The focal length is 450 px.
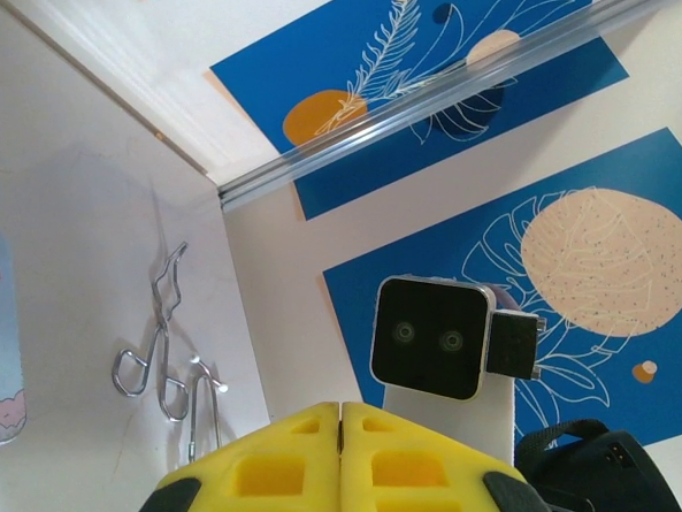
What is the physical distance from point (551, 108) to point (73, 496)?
0.863 m

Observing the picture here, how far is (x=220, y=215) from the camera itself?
82.1cm

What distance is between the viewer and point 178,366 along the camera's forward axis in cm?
51.7

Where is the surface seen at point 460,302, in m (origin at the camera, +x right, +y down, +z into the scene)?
(0.044, 0.017, 0.167)

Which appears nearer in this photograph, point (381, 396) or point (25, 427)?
point (25, 427)

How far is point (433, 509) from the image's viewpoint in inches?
2.29

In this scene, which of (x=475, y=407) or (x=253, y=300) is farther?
(x=253, y=300)

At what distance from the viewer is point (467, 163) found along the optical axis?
0.817 metres

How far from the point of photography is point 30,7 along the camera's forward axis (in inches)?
20.44

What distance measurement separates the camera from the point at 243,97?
0.744 meters

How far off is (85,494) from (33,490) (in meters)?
0.044

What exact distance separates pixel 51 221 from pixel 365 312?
0.495 meters

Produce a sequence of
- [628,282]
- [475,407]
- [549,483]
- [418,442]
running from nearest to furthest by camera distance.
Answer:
[418,442], [475,407], [549,483], [628,282]

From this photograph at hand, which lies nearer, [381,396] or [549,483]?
[549,483]

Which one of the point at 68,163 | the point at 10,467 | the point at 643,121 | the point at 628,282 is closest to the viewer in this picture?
the point at 10,467

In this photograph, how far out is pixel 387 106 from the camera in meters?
0.865

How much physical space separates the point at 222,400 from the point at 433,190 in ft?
1.650

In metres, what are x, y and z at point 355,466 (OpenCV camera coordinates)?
(0.002, 0.031, 0.066)

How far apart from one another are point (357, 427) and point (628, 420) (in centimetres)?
69.9

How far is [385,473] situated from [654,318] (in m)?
0.736

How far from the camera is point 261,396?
2.239 feet

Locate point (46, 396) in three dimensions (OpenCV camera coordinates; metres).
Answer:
(-0.229, 0.109, 0.344)

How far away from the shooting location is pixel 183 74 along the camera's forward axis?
26.28 inches
